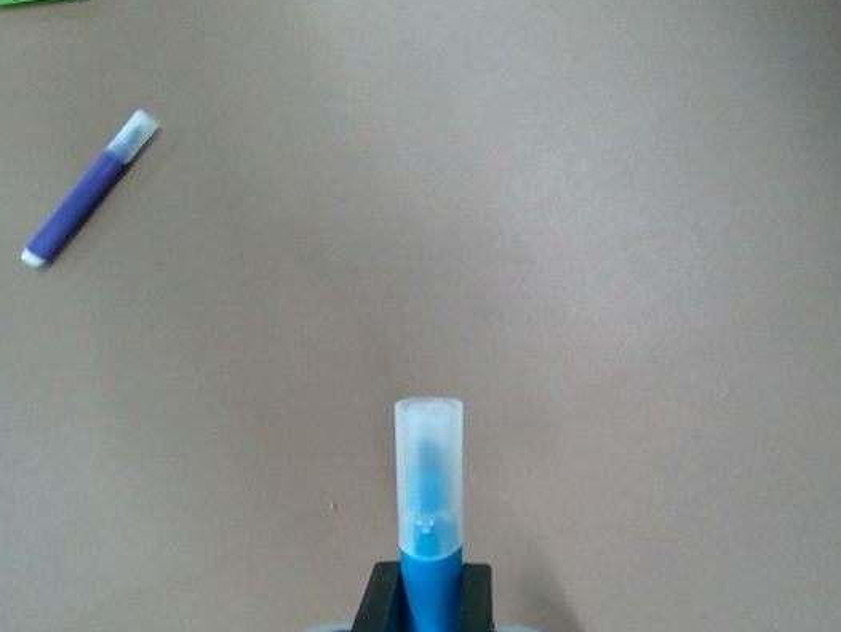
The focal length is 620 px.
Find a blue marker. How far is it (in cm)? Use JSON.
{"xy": [109, 167], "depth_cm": 42.7}
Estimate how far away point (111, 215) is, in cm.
42.9
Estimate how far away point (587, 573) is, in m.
0.303
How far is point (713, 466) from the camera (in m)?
0.296
